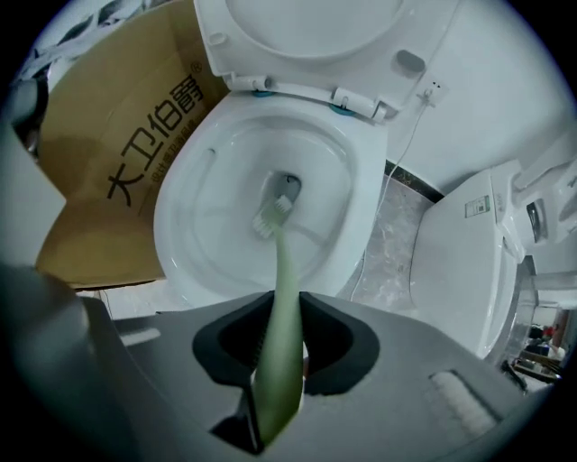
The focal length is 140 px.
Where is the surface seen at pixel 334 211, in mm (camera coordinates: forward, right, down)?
(259, 91, -31)

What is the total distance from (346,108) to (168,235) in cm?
37.4

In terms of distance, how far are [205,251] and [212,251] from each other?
14 millimetres

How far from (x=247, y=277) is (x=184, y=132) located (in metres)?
0.390

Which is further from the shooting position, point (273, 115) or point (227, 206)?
point (227, 206)

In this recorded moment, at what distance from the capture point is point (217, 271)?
220mm

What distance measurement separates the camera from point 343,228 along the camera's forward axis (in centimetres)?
17.0

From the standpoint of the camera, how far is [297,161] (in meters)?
0.326

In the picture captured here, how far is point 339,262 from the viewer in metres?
0.163

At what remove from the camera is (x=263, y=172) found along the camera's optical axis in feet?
1.177

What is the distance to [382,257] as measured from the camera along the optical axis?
534 mm

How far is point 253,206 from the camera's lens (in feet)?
1.172

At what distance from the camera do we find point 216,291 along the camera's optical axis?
168 mm

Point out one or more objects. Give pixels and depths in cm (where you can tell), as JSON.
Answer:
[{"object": "pale green toilet brush", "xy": [277, 333]}, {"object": "bowl", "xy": [217, 207], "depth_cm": 28.6}]

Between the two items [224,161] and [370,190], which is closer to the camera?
[370,190]

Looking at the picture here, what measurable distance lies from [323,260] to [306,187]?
0.764 feet

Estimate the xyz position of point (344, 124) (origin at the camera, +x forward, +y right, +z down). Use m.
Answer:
(0.196, 0.098, -0.181)

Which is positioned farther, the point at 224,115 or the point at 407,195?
the point at 407,195
